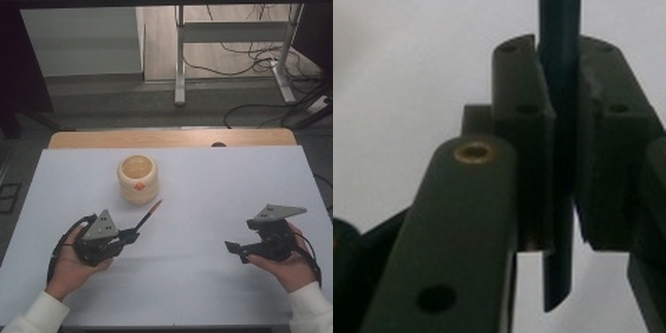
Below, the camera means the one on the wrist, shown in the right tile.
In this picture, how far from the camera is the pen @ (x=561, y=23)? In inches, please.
Around 3.7 inches.
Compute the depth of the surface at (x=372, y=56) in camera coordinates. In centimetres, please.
Around 21.6 centimetres.
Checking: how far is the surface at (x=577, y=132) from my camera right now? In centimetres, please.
Around 10.0 centimetres.
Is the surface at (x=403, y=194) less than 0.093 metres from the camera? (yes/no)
No.
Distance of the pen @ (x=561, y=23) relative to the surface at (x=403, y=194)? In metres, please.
Around 0.107 metres.
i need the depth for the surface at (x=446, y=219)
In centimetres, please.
Around 6.5 centimetres.
